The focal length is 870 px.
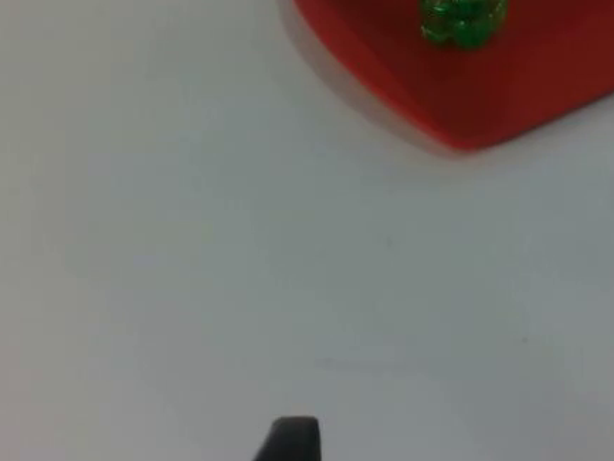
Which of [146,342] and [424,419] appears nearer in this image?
[424,419]

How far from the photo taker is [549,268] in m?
0.485

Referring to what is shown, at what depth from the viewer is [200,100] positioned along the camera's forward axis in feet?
1.972

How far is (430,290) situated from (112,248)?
189mm

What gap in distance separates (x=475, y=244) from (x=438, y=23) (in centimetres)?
18.0

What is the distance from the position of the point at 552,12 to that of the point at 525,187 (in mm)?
173

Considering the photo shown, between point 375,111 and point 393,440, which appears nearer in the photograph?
point 393,440

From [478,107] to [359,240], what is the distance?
0.133 metres

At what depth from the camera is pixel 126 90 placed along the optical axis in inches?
24.17

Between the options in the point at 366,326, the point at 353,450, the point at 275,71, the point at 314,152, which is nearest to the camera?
the point at 353,450

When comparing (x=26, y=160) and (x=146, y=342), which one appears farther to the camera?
(x=26, y=160)

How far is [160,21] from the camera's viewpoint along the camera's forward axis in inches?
26.06

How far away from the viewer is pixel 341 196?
53.4 cm

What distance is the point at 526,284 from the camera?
480 millimetres

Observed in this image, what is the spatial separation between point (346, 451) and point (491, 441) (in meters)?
0.071

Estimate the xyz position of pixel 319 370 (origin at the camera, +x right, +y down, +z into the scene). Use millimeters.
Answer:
(7, 74, 455)

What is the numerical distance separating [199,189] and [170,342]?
0.370ft

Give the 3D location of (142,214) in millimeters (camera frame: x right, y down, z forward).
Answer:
(-100, -10, 537)

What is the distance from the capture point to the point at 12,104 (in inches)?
24.15

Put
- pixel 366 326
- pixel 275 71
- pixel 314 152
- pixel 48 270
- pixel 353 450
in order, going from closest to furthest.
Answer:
pixel 353 450 < pixel 366 326 < pixel 48 270 < pixel 314 152 < pixel 275 71

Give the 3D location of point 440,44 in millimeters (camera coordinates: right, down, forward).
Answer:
(94, -131, 609)

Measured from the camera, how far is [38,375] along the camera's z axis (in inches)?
18.45

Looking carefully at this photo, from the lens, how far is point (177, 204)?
0.540 meters
